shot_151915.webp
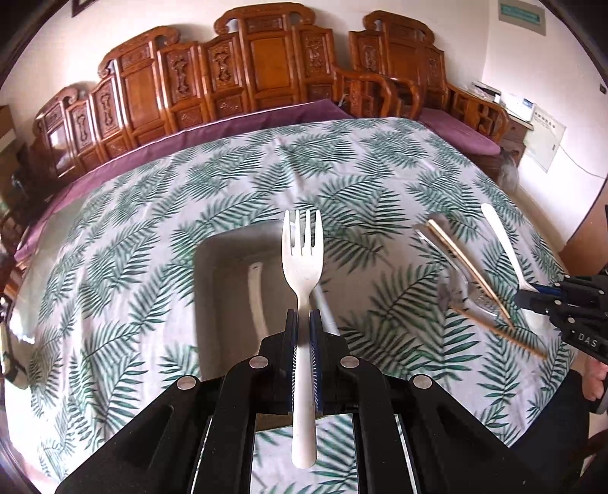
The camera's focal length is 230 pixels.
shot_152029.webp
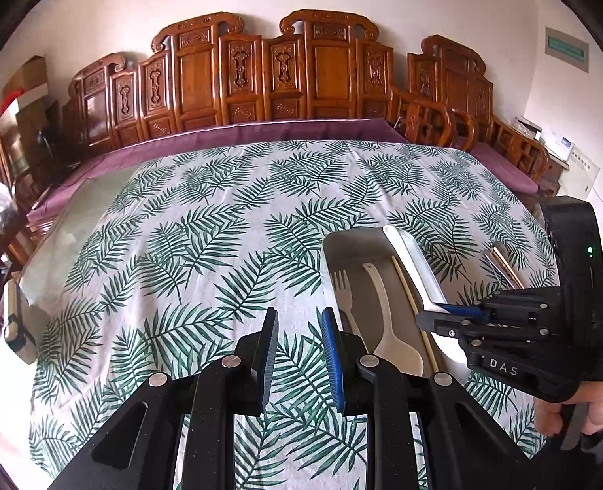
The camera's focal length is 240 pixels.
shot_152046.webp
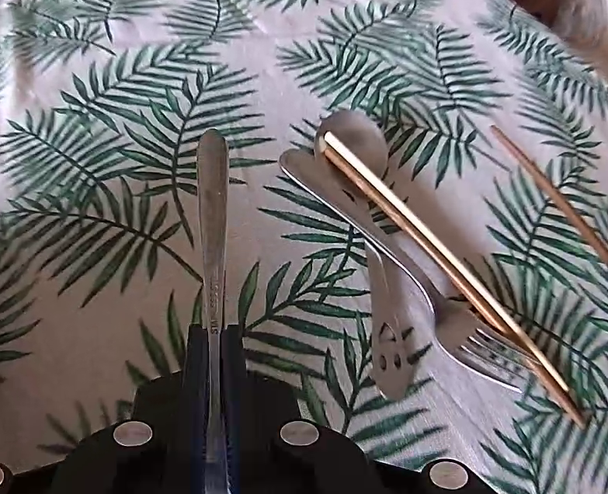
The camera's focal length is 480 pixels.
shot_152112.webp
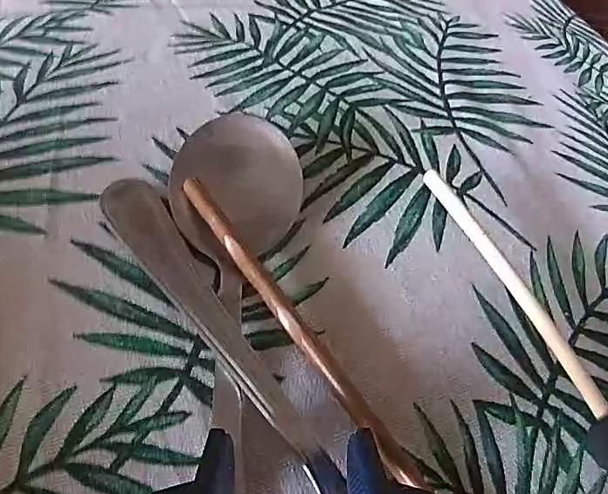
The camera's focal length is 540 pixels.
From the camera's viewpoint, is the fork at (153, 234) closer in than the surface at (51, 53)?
Yes
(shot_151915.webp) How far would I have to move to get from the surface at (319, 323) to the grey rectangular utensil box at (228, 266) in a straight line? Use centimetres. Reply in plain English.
Straight-line distance, the surface at (319, 323) to the grey rectangular utensil box at (228, 266): 20.6 centimetres.
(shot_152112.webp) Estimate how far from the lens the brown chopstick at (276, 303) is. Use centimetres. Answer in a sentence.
Seen from the camera, the brown chopstick at (276, 303) lies at a depth of 15.1 centimetres.
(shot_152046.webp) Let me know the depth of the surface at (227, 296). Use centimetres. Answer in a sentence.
The picture puts the surface at (227, 296) at a depth of 22.6 centimetres.
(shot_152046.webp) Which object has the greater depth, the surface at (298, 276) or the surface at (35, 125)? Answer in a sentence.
Between the surface at (298, 276) and the surface at (35, 125), the greater distance from the camera belongs to the surface at (35, 125).
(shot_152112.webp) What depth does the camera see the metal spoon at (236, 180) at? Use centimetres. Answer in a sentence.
From where the picture was taken, the metal spoon at (236, 180) is about 17.1 centimetres away.
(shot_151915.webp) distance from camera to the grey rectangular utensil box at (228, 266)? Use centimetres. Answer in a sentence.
Judging by eye, the grey rectangular utensil box at (228, 266) is 28.8 centimetres from the camera.
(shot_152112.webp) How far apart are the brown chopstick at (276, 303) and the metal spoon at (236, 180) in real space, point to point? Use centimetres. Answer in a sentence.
Taking depth into account, the brown chopstick at (276, 303) and the metal spoon at (236, 180) are 4.5 centimetres apart.
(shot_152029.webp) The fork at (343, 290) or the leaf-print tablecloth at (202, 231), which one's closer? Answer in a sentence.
For the leaf-print tablecloth at (202, 231) versus the fork at (343, 290), closer to the camera is the fork.
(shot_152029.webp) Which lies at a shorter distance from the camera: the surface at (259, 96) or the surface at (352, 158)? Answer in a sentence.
Of the surface at (259, 96) and the surface at (352, 158), the one in front from the camera's view is the surface at (352, 158).
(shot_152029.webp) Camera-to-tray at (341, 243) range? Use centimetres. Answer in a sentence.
The picture puts the tray at (341, 243) at a depth of 30.4 centimetres.
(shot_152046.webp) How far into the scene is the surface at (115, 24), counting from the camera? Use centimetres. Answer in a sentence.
The surface at (115, 24) sits 34.9 centimetres from the camera.
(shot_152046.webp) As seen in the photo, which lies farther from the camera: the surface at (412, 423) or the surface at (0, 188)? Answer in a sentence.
Of the pair the surface at (412, 423) and the surface at (0, 188), the one farther out is the surface at (0, 188).
